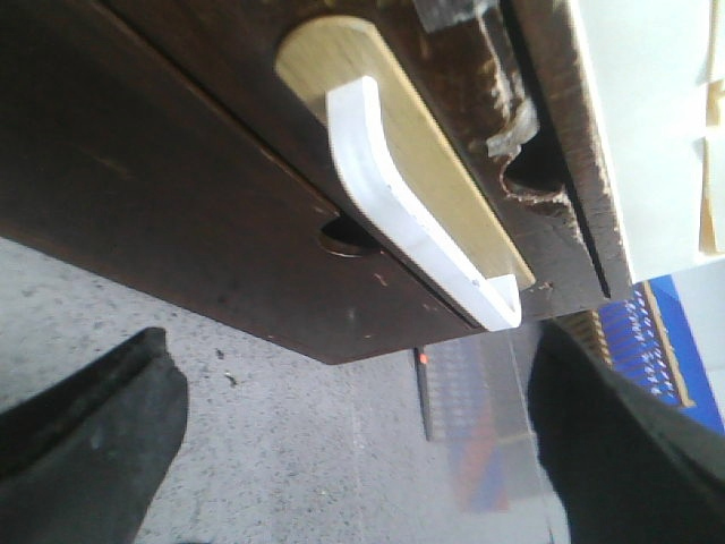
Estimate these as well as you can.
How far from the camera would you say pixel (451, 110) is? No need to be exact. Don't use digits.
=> seventeen centimetres
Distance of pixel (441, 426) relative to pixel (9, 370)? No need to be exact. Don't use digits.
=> forty-two centimetres
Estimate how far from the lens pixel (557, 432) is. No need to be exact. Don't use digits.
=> ten centimetres
